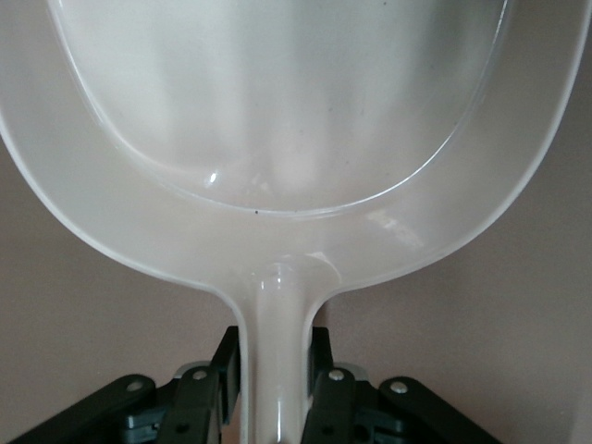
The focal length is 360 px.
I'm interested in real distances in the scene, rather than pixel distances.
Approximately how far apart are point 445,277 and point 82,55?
0.217m

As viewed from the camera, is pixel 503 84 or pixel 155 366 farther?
pixel 155 366

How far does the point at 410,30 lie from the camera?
0.522 ft

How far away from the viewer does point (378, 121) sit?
172mm

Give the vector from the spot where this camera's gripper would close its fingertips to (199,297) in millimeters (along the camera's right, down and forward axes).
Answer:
(-48, -20, 47)

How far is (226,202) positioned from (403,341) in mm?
136

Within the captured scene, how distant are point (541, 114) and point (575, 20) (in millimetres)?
32

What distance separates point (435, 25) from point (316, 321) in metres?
0.166

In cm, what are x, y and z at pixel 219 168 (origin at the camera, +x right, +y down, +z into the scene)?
(-4.0, -2.9, 18.0)

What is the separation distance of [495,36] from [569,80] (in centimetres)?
4.6

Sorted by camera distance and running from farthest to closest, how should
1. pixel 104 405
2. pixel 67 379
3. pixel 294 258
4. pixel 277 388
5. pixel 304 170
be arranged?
pixel 67 379
pixel 304 170
pixel 294 258
pixel 277 388
pixel 104 405

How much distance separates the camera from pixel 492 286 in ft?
0.675

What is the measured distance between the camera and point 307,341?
0.450 ft

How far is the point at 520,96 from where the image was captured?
14.3 centimetres

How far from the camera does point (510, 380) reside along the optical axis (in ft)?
0.745

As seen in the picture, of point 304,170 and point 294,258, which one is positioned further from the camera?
point 304,170

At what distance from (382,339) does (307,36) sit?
17.2 cm

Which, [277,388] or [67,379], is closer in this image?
[277,388]

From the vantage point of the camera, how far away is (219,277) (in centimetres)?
14.2

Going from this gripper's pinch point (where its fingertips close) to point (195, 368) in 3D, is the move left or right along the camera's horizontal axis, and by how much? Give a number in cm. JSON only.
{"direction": "left", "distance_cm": 2.5}

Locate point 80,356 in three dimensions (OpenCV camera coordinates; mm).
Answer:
(-139, 83, 227)

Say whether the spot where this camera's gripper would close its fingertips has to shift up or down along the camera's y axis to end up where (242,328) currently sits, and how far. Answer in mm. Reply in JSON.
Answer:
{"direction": "up", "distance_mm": 24}

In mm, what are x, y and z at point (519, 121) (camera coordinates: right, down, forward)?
(87, -41, 140)

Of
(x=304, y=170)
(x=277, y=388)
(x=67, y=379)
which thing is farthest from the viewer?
(x=67, y=379)

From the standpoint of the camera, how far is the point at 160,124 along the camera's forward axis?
174 millimetres

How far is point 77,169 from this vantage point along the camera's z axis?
149 mm

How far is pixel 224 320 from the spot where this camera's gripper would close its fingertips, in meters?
0.063
